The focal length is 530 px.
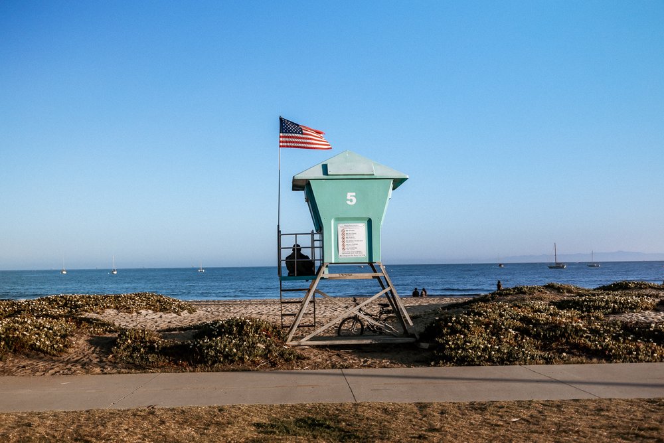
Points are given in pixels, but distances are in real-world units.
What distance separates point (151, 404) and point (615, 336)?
29.5 feet

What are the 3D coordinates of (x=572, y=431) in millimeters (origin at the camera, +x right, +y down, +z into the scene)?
(2464, 2154, 5480)

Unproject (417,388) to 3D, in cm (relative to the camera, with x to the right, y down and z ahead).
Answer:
(122, 237, 758)

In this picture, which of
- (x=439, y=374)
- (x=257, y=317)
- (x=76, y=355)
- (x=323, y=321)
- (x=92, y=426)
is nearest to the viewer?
(x=92, y=426)

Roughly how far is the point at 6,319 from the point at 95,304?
834 centimetres

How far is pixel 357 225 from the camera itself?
10812 millimetres

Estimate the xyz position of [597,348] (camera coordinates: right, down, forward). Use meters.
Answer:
(4.98, 2.38, 10.03)

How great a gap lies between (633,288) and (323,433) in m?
20.5

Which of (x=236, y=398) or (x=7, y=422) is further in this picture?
(x=236, y=398)

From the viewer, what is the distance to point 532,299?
61.0 feet

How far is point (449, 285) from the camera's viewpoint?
70.2 meters

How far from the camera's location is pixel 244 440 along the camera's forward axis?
5.30 meters

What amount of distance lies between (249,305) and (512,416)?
26976 millimetres

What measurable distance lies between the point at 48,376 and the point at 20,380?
0.43 m

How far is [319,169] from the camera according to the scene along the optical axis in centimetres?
1084

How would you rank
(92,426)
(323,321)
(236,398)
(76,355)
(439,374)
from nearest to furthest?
(92,426), (236,398), (439,374), (76,355), (323,321)

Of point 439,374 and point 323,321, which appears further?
point 323,321

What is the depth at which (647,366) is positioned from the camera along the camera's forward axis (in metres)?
8.96

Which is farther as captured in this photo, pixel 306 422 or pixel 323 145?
pixel 323 145

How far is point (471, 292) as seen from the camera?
5150cm

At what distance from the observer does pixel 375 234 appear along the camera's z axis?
35.4ft

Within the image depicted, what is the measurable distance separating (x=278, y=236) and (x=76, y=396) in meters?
4.90

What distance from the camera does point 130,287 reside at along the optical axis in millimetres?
74250
